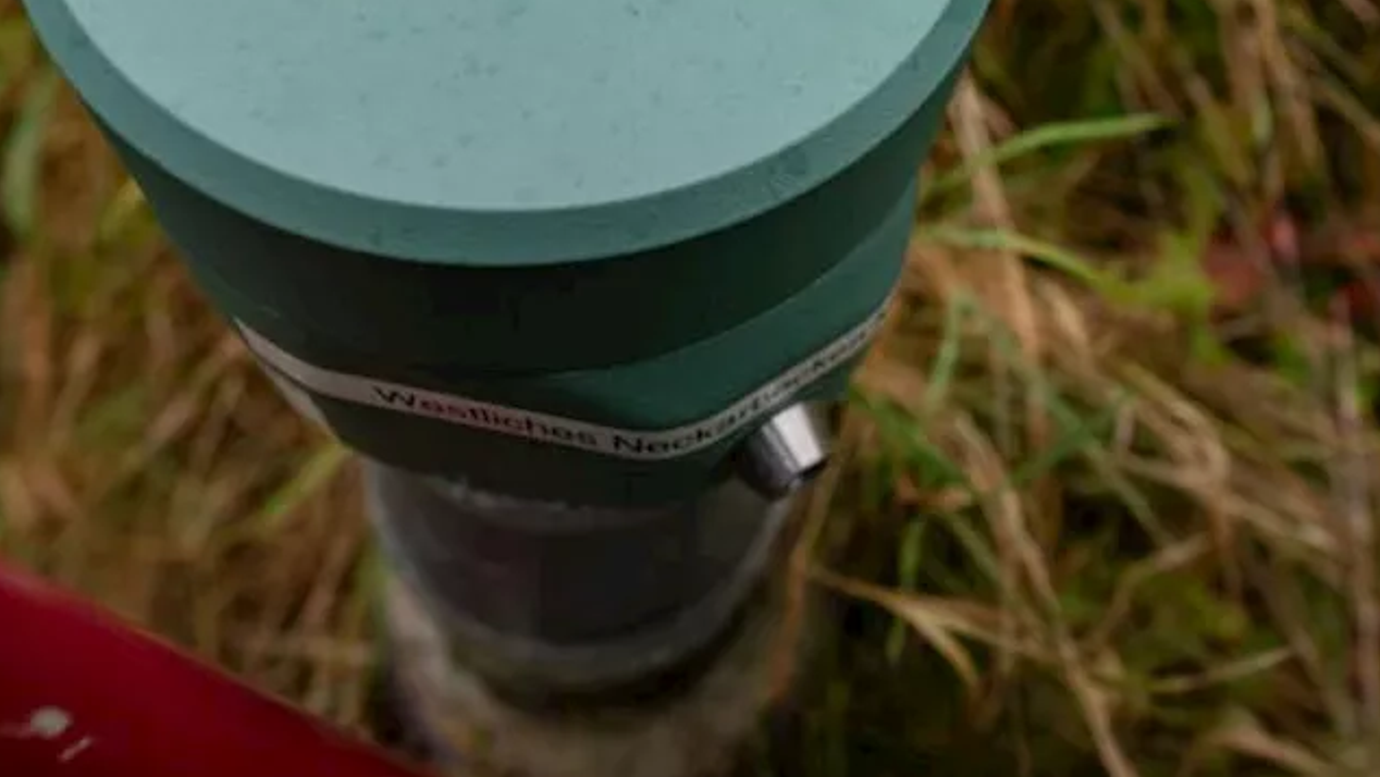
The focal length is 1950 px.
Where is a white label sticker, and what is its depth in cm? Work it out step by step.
Position in the image: (562, 427)
Endpoints: (290, 399), (865, 349)
Size in pixels = √((865 - 290)² + (399 - 349)²) = 577 px
True size ≈ 12.0 cm
Depth = focal length · true size / size in pixels = 1950 · 12.0 / 577 = 40.6 cm
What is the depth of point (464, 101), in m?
0.36
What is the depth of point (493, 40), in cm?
36.5
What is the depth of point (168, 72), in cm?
35.6
